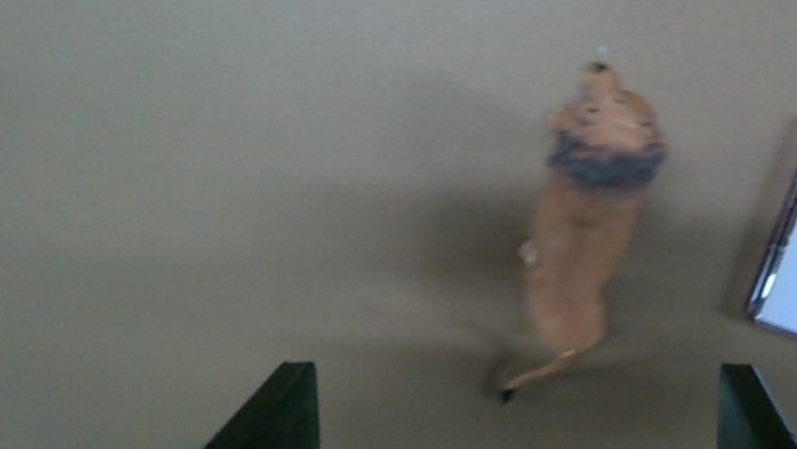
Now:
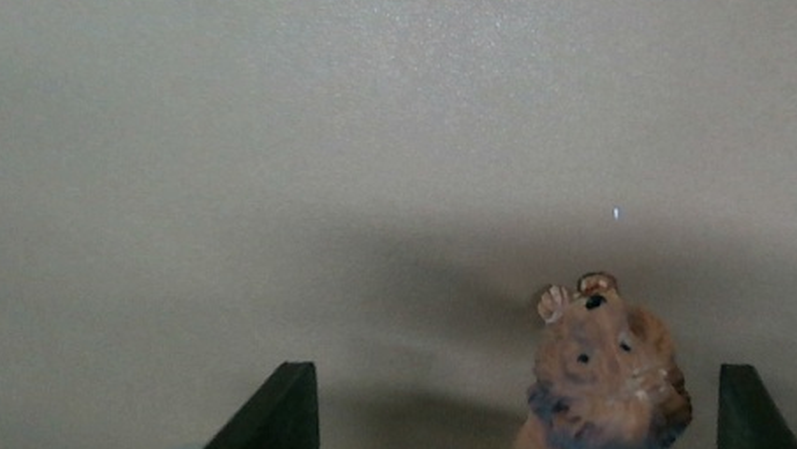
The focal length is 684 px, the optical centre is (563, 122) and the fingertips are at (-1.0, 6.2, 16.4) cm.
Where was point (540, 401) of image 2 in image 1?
[559, 147]
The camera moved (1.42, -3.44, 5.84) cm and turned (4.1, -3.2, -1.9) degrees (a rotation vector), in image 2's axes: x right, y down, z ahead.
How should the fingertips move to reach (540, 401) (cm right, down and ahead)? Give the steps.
In image 1: (559, 147)
Lens distortion: small
Corrected for the turn = (559, 147) rotated by (-4.1, 3.2, 1.9) degrees = (596, 197)
Disparity in y = 197 - 401 = -204 px
Pixels from centre = 197 - 122 = 75 px
Depth = (focal length * move down - pixels from centre * move ahead) / disparity = (684 * (-3.44) - 75 * 5.84) / (-204) = (-2352.96 - 438) / (-204) = -2790.96 / (-204) = 13.7 cm
Right of the camera = (x - centre x) * depth / focal length = (540 - 563) * 13.7 / 684 = -0.5 cm
Down from the camera = (y - centre y) * depth / focal length = (401 - 122) * 13.7 / 684 = 5.6 cm
Offset = (right, down, depth) - fingertips = (-0.5, 5.6, 13.7) - (-1.0, 6.2, 16.4) = (0.5, -0.6, -2.7) cm
Would closing now pinch that exact spot? maybe
